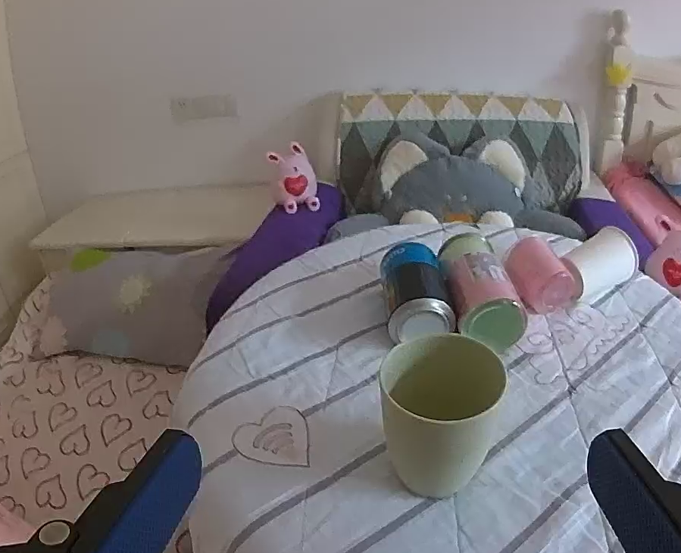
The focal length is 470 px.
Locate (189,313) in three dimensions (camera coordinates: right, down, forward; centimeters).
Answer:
(-36.8, 8.7, 109.5)

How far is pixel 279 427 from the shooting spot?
1.221 feet

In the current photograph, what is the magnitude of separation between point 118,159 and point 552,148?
5.027 ft

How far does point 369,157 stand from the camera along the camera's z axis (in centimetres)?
123.6

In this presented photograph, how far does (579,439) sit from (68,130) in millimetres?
1988

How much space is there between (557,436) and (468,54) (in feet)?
3.979

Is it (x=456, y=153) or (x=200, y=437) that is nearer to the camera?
(x=200, y=437)

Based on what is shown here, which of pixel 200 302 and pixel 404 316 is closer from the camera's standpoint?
pixel 404 316

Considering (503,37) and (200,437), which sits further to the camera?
(503,37)

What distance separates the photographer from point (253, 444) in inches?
14.10

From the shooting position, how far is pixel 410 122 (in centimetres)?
120.4

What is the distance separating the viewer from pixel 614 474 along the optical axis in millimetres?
87

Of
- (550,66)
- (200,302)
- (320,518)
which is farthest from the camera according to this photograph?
(550,66)

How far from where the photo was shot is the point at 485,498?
298 mm

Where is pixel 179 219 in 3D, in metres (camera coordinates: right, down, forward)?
(-0.519, -0.186, 1.431)

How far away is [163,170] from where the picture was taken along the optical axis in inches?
64.57

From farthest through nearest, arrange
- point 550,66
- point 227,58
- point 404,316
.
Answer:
point 227,58 > point 550,66 > point 404,316

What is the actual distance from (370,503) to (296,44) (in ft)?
4.439

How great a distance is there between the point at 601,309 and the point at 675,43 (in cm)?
119.2

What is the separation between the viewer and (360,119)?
1.236 meters

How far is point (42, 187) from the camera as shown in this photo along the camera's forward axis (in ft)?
5.842

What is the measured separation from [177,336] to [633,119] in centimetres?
143.1

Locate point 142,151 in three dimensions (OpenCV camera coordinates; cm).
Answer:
(-75.7, -47.3, 161.5)
